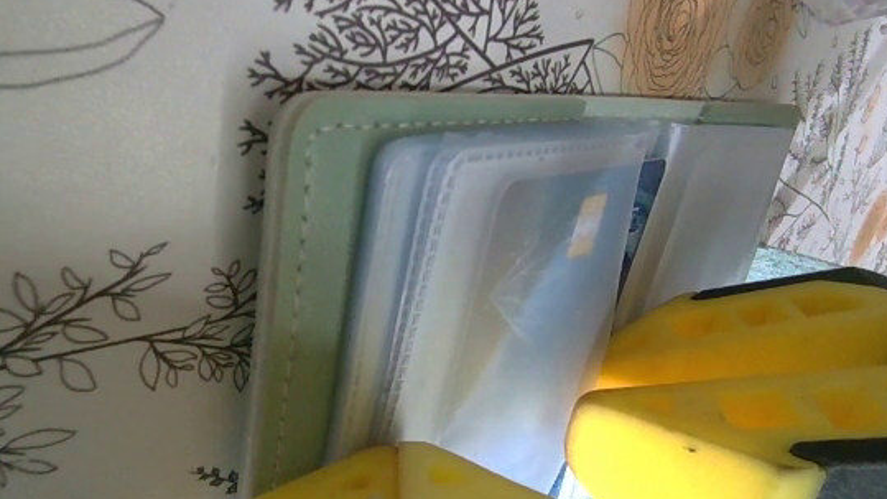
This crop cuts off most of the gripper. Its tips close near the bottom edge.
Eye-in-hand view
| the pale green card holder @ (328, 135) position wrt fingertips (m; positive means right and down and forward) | [-0.01, -0.05, 0.00] |
